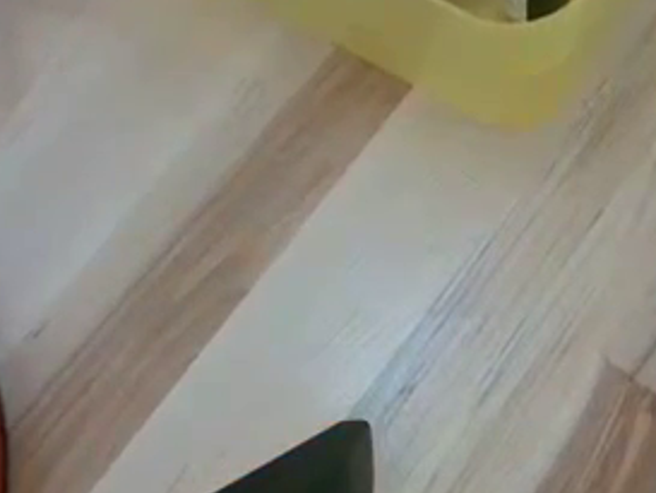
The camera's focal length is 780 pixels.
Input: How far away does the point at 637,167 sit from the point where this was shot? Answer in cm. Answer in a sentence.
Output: The camera is 20.7 cm from the point at 637,167.
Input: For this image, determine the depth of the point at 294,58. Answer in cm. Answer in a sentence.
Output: The point at 294,58 sits about 24.3 cm away.
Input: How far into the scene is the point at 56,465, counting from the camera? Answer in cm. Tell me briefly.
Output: Close to 22.7 cm.
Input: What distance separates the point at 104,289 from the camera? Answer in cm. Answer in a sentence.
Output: I'd estimate 23.8 cm.
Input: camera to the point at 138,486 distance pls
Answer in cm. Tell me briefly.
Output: Roughly 21.9 cm from the viewpoint.
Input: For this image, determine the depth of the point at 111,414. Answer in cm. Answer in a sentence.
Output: The camera is 22.7 cm from the point at 111,414.
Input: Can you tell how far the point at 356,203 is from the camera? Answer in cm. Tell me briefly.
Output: 22.6 cm or so.
